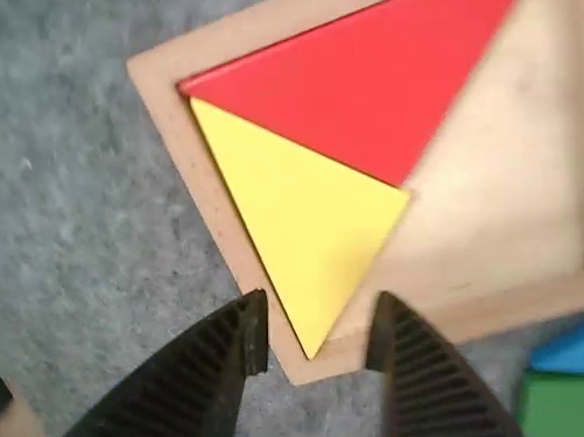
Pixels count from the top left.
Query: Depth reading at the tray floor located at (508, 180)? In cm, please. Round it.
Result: 16
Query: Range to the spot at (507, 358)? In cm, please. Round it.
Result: 20
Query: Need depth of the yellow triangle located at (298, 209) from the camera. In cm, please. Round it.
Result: 16
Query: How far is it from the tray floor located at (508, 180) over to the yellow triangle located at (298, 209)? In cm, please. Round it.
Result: 7
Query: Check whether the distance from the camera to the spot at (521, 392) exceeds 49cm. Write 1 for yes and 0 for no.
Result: 0
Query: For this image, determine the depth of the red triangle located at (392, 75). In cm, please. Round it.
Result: 14
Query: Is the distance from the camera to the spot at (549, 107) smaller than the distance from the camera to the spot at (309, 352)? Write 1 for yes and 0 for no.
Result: 1
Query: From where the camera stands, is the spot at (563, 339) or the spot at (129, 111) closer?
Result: spot at (129, 111)
